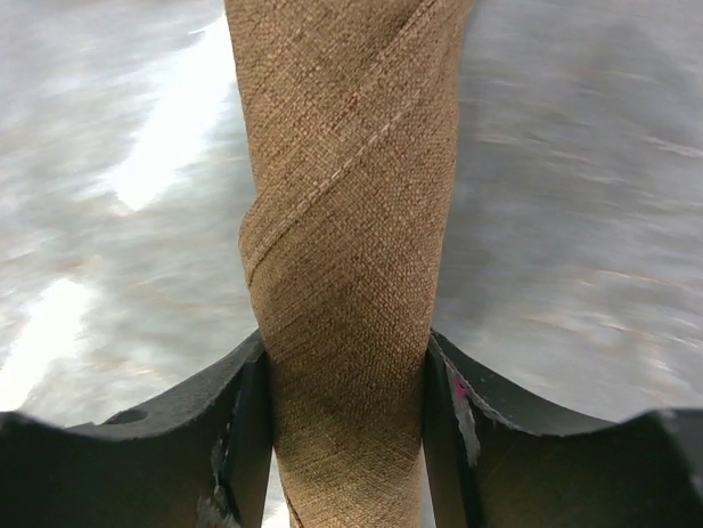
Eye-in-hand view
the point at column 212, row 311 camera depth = 15.2 centimetres.
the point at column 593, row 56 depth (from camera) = 12.0 centimetres.
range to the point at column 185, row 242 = 14.2 centimetres.
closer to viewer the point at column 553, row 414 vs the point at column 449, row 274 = The point at column 553, row 414.
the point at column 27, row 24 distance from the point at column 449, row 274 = 13.9 centimetres.
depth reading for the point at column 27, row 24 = 12.0 centimetres.
